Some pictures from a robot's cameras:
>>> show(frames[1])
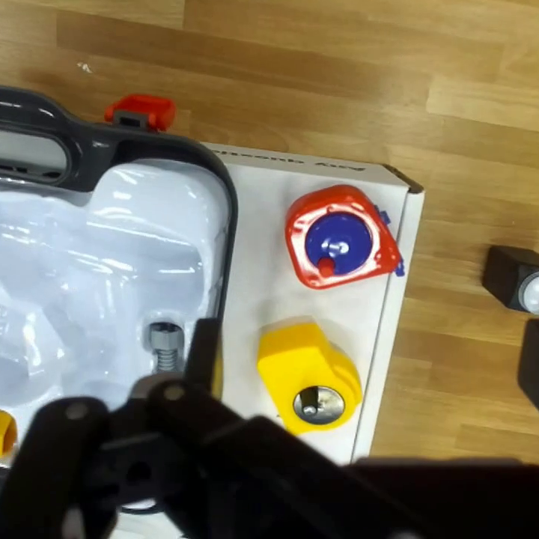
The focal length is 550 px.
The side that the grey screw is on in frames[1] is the left.
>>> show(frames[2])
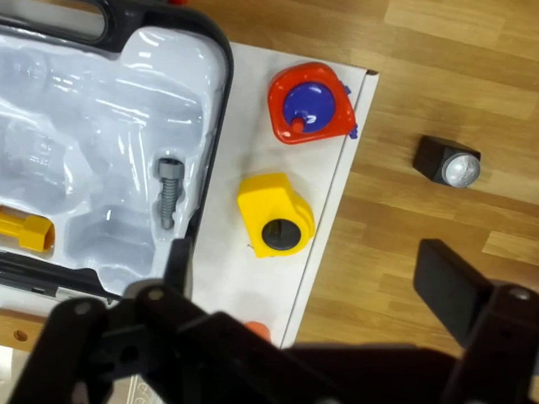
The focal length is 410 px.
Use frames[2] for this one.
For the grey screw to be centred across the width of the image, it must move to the right.
